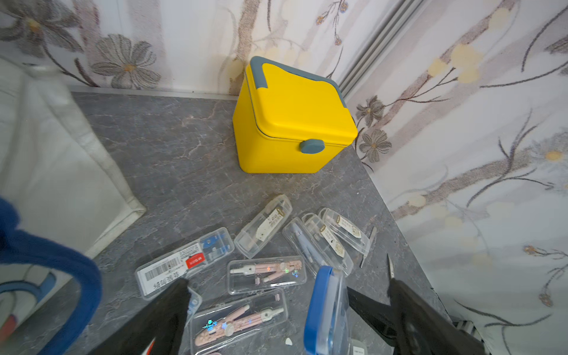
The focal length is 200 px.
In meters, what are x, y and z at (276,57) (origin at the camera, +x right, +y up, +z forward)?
(-0.030, 0.272, 0.490)

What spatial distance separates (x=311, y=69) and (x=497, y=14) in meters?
0.399

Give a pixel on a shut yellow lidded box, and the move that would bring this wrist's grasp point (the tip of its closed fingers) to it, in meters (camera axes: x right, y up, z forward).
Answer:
[295,123], offset (0.010, 0.127, 0.215)

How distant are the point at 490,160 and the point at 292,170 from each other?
44.5 centimetres

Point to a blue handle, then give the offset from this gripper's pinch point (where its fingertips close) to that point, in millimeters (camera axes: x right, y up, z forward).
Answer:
(61,264), offset (-140, -1, 27)

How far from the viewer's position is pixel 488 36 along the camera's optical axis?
0.419 metres

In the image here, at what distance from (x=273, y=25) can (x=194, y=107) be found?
23.4 centimetres

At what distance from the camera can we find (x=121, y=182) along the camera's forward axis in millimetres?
226

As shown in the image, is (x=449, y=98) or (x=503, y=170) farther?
(x=449, y=98)

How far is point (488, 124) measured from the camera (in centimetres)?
43.8

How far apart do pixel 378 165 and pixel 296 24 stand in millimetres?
448

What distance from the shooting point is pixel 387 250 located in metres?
0.497

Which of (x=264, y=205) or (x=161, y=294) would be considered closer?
(x=161, y=294)

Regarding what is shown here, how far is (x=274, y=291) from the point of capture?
1.077 ft

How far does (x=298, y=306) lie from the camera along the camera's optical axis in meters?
0.338

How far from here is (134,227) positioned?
27.6cm

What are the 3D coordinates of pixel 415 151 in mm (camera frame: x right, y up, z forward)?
(356, 64, 559)

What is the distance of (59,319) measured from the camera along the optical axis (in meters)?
0.211
